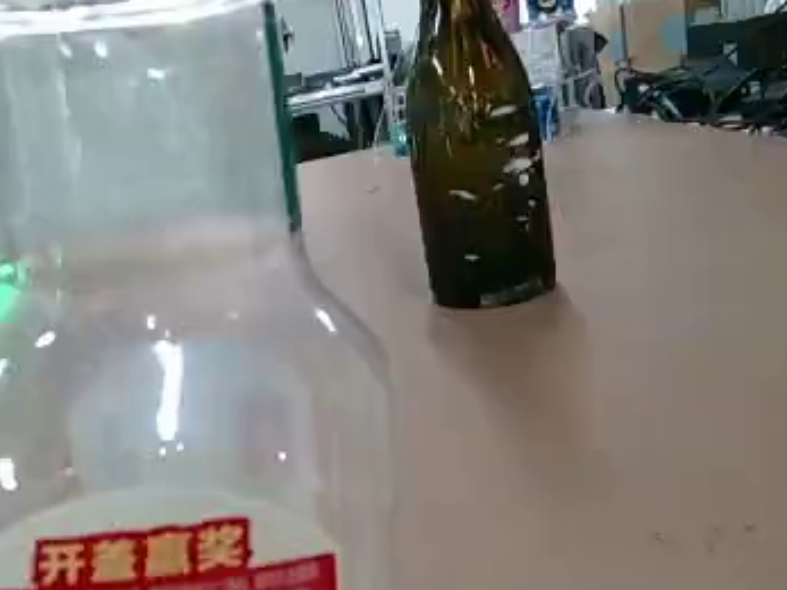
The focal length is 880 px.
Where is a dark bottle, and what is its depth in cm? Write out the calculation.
Position in the image: (479, 169)
Endpoints: (410, 72), (518, 59)
Span in the image = √((518 - 410)² + (72 - 59)²) = 109 px
Physical span ≈ 6.8 cm
Depth = focal length · physical span / span in the image = 880 · 6.8 / 109 = 54.9 cm
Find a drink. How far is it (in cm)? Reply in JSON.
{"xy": [162, 475], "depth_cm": 9.0}
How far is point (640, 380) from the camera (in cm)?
42.1
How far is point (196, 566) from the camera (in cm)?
9.0
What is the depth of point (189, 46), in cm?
9.6
